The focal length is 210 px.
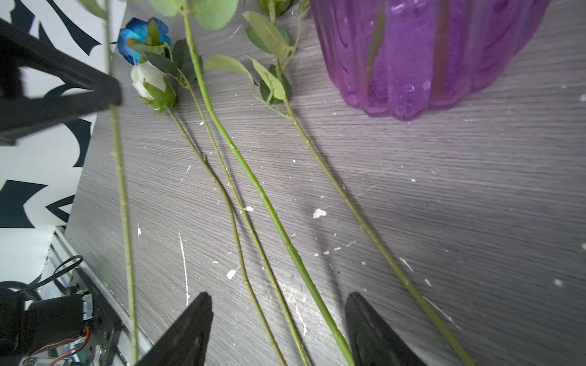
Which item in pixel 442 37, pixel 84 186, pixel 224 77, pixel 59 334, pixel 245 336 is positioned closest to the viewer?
pixel 442 37

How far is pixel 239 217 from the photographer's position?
209mm

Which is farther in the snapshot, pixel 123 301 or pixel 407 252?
pixel 123 301

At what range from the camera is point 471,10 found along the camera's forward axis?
0.09m

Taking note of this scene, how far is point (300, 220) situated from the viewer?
0.567 feet

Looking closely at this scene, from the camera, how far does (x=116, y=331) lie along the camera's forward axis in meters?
0.28

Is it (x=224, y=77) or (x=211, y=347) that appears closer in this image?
(x=211, y=347)

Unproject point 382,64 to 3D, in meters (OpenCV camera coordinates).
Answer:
(0.052, -0.058, 0.105)

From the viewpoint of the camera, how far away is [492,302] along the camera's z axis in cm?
10.8

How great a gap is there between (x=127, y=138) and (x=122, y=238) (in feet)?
0.57

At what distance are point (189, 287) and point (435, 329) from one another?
0.22 meters

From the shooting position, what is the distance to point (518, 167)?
4.38 inches

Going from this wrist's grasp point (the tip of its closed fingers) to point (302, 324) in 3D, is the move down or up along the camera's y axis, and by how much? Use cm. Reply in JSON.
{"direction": "down", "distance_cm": 5.0}

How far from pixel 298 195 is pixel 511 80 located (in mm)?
147

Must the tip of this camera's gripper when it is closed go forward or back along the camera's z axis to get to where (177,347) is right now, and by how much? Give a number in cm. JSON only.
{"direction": "back", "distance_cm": 3.0}

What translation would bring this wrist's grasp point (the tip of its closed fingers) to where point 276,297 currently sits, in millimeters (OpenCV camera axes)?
(-3, 38, 78)

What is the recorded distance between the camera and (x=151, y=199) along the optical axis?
0.30 meters

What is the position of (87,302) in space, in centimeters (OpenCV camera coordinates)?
(-29.8, 17.0, 31.6)

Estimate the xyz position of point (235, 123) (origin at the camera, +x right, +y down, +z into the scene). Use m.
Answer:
(-0.052, -0.065, 0.234)

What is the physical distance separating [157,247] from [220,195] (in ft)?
0.41

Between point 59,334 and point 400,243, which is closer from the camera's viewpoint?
point 400,243

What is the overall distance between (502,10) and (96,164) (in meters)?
0.61

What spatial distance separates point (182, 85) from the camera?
0.29m

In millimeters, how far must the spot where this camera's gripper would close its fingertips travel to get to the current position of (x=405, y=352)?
51

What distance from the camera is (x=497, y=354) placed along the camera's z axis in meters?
0.10

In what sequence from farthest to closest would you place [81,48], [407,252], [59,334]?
1. [81,48]
2. [59,334]
3. [407,252]

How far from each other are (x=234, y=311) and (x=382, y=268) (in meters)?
0.14
